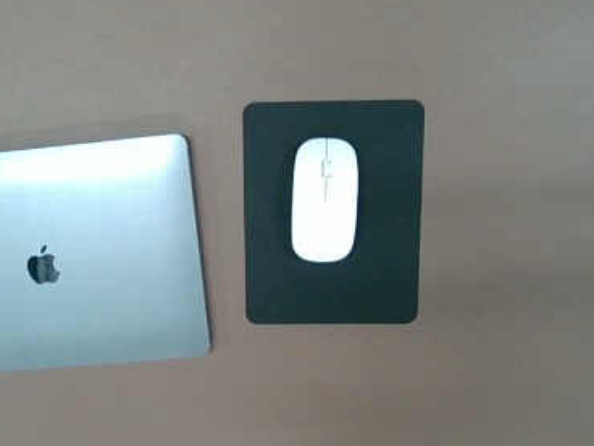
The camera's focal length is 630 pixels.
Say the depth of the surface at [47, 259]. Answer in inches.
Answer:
That's 22.7 in.
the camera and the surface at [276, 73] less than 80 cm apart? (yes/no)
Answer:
Yes.
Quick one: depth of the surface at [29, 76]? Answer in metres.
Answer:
Close to 0.561 m.
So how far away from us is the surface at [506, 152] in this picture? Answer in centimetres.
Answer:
Maybe 59.0 cm.
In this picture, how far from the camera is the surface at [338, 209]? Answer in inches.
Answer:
The surface at [338, 209] sits about 22.3 in away.
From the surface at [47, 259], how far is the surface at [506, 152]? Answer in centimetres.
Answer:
Just about 43.7 cm.
